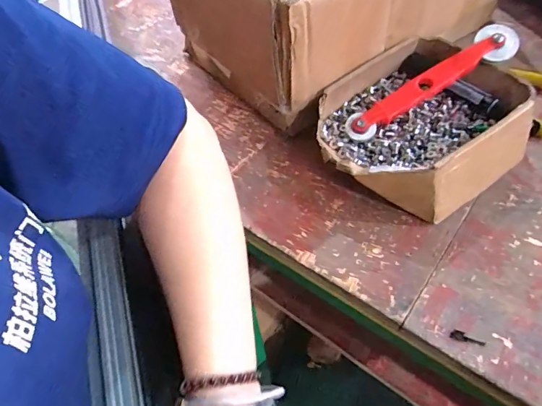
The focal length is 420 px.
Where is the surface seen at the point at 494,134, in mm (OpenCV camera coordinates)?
(207, -63, 390)

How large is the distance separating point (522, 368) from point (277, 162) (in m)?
0.290

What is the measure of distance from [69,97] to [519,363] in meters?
0.361

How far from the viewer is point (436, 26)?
0.511m

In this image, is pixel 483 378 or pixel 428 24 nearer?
pixel 483 378

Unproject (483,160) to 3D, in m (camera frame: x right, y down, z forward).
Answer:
(0.201, -0.041, 0.397)

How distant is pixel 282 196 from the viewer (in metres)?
0.438

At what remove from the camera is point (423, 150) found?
1.416 feet

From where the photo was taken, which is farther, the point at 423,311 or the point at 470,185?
the point at 470,185

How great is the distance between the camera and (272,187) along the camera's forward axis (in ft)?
1.463

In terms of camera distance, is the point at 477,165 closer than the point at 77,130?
No

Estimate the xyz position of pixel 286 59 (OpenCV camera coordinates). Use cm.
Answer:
(1.5, -13.9, 40.5)

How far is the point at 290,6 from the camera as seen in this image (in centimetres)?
35.7

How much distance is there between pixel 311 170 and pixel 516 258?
210 mm

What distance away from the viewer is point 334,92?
17.43 inches

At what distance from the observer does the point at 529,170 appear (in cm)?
43.6

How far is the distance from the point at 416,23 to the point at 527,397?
397 millimetres

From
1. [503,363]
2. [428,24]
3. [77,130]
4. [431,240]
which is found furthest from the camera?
[428,24]

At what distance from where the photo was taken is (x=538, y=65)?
532 mm

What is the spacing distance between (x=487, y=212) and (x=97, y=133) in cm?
35.5

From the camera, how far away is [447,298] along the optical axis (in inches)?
14.15

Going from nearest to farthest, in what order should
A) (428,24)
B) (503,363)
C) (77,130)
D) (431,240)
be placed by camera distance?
1. (77,130)
2. (503,363)
3. (431,240)
4. (428,24)

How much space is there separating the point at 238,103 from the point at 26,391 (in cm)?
43.3
